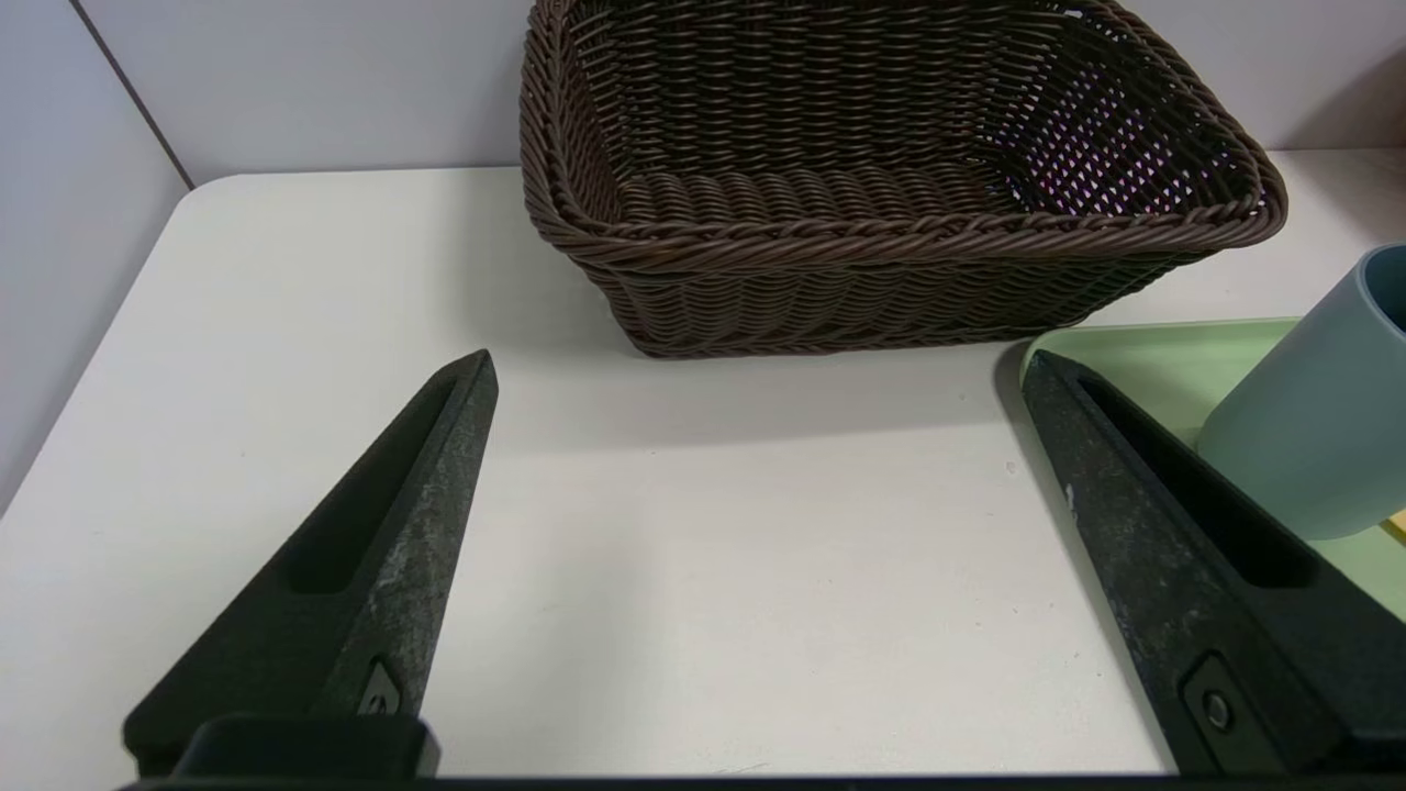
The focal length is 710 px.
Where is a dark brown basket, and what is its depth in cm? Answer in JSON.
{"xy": [879, 166], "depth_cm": 41.5}
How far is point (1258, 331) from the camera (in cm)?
34.8
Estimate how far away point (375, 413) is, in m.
0.31
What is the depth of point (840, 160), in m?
0.41
